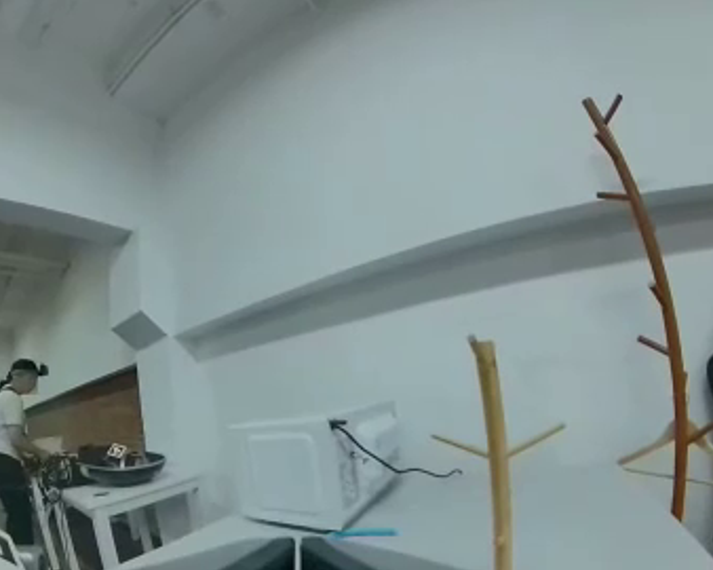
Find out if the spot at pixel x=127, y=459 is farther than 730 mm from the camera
Yep
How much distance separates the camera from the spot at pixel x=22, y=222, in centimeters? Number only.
118.9
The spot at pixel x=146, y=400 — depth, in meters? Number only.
1.511
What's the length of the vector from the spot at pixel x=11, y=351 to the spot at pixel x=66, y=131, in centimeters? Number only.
513.7
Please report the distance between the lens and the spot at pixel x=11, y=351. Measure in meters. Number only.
3.527
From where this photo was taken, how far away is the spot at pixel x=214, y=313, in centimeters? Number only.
145.5
